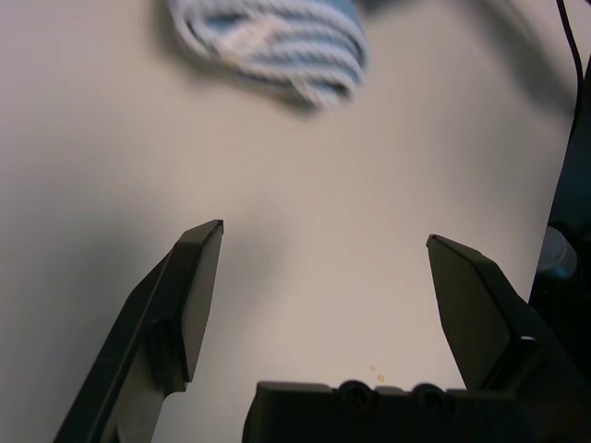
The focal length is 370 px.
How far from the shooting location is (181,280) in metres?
0.09

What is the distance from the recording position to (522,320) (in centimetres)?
8.1

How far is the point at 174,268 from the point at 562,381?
0.09 meters

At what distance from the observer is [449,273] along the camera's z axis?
109mm

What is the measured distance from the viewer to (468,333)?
0.10 m

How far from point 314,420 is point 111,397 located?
0.04 metres

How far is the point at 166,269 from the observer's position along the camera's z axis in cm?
9.0

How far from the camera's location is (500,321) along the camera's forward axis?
3.29 inches

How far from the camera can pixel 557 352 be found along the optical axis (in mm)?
74

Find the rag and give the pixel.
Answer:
(272,41)

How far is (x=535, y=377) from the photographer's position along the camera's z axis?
7.7cm

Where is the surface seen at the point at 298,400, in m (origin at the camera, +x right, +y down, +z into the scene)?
(0.001, 0.029, 0.060)

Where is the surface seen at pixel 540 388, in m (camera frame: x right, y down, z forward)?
(0.051, 0.035, 0.076)

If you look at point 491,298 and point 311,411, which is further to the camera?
point 491,298

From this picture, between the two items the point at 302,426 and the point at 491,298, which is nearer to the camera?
the point at 302,426

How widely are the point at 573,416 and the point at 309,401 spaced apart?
5.4 cm
